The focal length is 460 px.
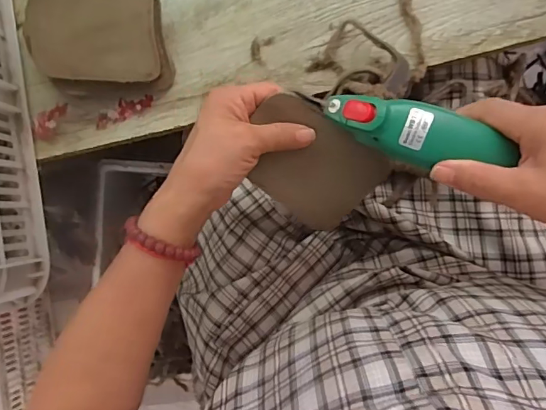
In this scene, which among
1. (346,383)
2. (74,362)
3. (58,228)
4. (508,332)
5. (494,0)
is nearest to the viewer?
(346,383)

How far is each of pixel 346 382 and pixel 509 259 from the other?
27.9 centimetres

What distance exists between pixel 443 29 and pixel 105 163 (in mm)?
702

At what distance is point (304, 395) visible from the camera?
25.1 cm

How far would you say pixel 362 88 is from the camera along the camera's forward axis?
42.7 centimetres

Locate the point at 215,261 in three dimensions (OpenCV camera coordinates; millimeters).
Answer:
(-62, 62, 501)

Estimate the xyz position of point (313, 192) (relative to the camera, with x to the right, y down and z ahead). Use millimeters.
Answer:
(33, -10, 382)

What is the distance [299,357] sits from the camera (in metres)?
0.29

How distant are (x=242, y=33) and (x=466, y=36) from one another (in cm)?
21.2

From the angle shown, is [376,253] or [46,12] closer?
[46,12]

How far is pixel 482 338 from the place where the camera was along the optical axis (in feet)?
0.85

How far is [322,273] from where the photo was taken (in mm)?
491

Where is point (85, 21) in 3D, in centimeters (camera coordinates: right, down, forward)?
(-17.3, -16.9, 43.7)

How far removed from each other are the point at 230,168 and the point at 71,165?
60.4cm

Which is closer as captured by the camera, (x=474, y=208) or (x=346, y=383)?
(x=346, y=383)

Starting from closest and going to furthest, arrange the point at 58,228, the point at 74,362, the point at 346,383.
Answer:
the point at 346,383, the point at 74,362, the point at 58,228

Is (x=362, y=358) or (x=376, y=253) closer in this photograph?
(x=362, y=358)

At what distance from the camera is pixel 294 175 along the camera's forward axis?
37.7 centimetres

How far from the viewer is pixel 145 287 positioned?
1.099 ft

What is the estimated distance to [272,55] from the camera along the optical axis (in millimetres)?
460

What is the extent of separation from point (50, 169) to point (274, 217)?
0.51m

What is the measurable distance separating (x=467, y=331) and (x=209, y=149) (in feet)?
0.66

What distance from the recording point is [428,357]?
9.72 inches
